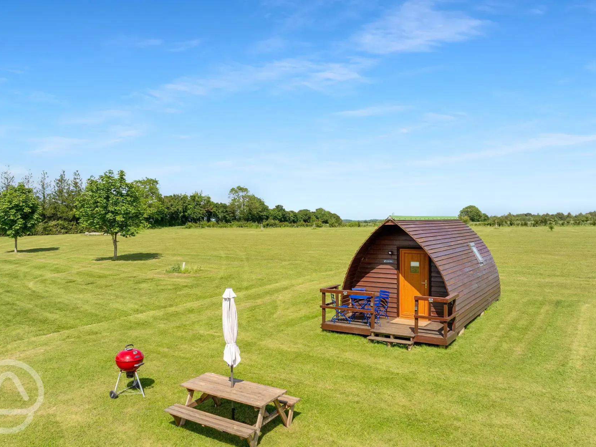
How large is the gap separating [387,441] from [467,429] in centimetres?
173

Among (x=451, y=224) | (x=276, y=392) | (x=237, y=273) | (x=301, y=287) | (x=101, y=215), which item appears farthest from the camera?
(x=101, y=215)

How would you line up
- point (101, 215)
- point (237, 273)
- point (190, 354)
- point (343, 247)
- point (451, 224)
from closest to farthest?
point (190, 354), point (451, 224), point (237, 273), point (101, 215), point (343, 247)

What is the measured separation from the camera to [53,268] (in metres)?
30.7

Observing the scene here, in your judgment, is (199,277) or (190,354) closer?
(190,354)

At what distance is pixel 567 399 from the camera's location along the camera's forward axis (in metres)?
9.52

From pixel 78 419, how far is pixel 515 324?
14.7 meters

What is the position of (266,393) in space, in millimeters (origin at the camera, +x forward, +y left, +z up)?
(7937, 609, -3293)

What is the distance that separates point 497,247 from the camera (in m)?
45.2

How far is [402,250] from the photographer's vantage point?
15301 mm

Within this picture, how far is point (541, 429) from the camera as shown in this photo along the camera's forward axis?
821cm

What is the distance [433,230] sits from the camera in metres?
15.8

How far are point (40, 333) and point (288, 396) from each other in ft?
37.9

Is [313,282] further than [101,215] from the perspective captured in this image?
No

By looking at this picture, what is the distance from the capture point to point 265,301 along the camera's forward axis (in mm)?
20147

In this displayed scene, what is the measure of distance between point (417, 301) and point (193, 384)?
23.5 ft

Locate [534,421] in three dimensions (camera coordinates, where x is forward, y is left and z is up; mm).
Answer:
(8553, -4829, -4036)

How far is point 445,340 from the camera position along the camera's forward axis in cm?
1281

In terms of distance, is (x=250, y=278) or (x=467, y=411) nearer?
(x=467, y=411)

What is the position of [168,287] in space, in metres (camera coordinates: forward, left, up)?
(23.32, 7.43, -3.66)

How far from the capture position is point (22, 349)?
1334 cm

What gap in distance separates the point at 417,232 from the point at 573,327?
22.6 feet

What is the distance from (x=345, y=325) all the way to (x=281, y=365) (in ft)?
11.7
